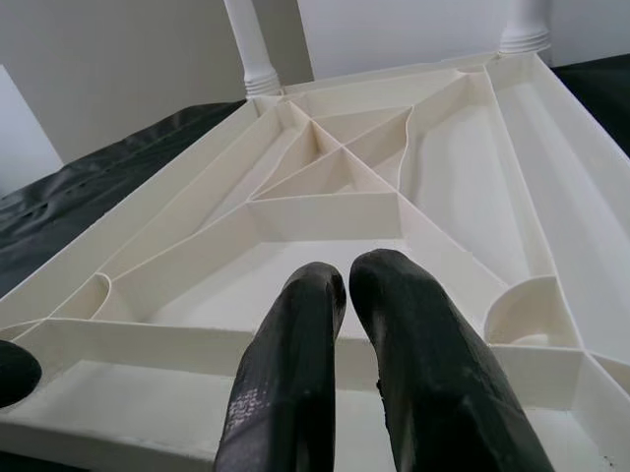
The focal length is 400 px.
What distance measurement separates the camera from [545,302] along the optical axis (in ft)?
0.45

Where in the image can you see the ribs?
(325, 211)

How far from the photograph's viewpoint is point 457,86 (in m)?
0.35

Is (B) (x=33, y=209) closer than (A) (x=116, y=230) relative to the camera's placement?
No

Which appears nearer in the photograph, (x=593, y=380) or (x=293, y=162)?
(x=593, y=380)

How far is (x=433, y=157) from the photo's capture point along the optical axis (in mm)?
281

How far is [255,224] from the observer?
0.792 feet

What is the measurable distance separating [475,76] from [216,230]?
289 millimetres

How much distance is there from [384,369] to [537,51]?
474mm

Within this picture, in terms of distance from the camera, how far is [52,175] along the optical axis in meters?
0.52

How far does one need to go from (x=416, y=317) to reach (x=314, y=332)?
18mm

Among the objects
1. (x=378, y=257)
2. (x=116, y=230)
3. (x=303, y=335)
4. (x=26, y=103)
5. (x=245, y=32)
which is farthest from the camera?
(x=26, y=103)

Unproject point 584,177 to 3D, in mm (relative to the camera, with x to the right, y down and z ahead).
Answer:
(139, -27, 203)

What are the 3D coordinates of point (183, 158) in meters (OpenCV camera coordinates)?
(-0.105, -0.057, 0.317)

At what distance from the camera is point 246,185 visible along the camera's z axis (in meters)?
0.32

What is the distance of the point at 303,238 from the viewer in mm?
239

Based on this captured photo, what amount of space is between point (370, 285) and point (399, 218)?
0.14m

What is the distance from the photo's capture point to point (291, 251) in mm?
234
